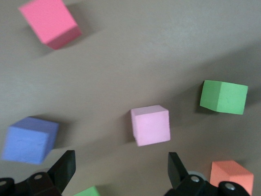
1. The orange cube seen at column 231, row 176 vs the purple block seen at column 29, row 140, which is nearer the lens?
purple block
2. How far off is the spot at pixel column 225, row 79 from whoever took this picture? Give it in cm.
37.0
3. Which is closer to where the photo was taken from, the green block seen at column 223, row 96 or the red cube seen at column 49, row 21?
red cube
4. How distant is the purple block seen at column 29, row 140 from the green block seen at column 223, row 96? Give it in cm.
36.6
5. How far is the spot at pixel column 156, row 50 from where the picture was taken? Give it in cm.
33.5
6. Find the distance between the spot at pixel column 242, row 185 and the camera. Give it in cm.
33.3
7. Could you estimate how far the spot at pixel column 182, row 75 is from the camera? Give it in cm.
35.2
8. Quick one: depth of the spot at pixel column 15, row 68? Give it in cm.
29.8
